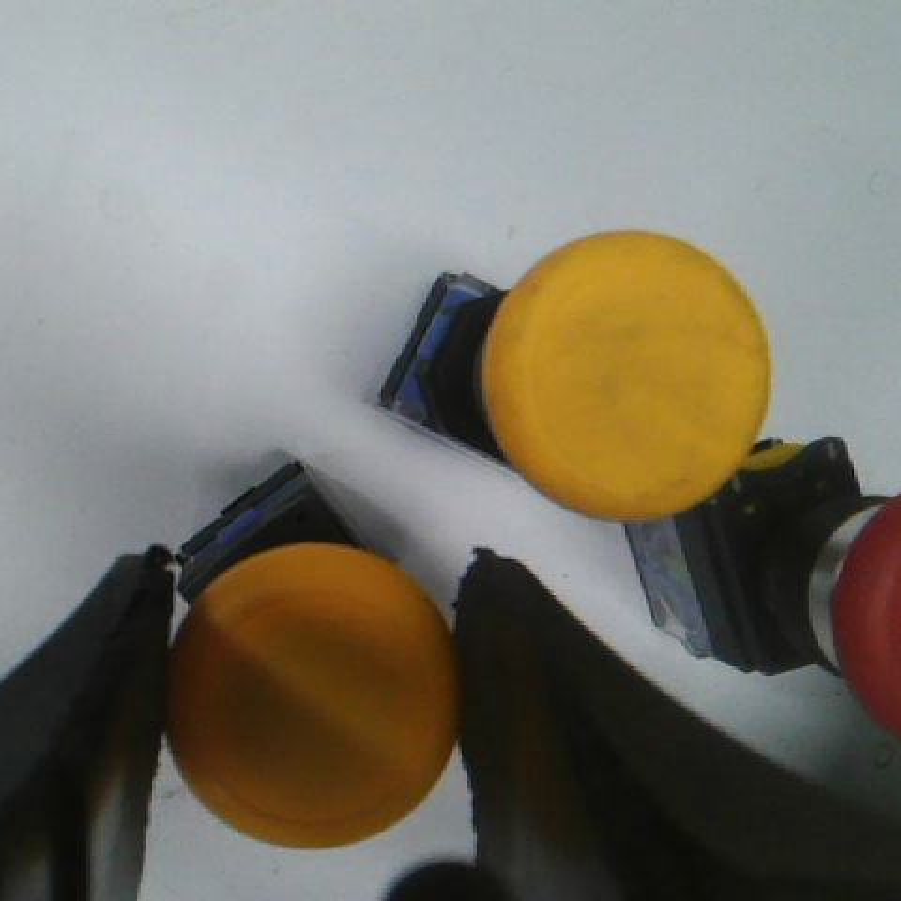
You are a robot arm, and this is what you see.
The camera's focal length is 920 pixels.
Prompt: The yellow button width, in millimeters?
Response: Approximately 37mm.

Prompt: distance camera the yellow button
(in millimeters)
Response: Approximately 116mm.

